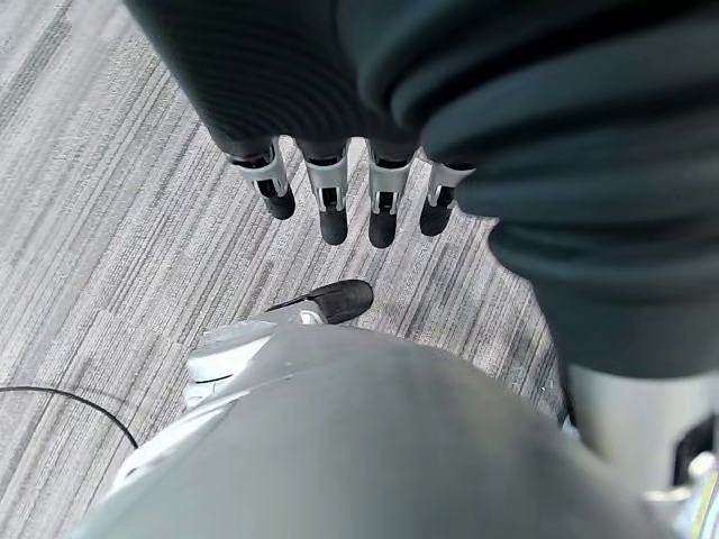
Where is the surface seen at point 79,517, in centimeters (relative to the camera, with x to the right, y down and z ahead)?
(-38.0, 30.2, 45.7)

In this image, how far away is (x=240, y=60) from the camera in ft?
0.20

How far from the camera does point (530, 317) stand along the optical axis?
52.5 cm

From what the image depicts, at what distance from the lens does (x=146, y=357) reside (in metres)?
0.48

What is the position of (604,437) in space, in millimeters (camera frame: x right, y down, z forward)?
(49, 31, 72)

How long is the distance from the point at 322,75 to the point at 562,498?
0.306ft

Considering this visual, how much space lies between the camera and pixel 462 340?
0.51 metres

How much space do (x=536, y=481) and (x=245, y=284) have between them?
1.543ft

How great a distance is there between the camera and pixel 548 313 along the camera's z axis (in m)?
0.06

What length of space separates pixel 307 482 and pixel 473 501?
39 millimetres

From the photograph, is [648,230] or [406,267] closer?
[648,230]

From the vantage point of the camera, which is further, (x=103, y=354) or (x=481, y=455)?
(x=103, y=354)

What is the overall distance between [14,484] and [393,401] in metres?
0.62

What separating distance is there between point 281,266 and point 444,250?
0.787ft

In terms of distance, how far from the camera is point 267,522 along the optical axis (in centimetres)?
7.6

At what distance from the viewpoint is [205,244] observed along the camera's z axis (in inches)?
19.34

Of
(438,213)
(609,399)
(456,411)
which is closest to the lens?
(609,399)

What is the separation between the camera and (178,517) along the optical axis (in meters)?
0.08

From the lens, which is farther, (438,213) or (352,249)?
(352,249)

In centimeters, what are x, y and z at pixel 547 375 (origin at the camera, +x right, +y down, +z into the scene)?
(27.1, 12.9, 52.4)

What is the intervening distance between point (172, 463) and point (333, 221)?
117mm

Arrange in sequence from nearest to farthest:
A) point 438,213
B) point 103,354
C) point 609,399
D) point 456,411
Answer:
point 609,399 < point 456,411 < point 438,213 < point 103,354

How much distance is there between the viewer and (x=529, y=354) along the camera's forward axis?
1.713 feet
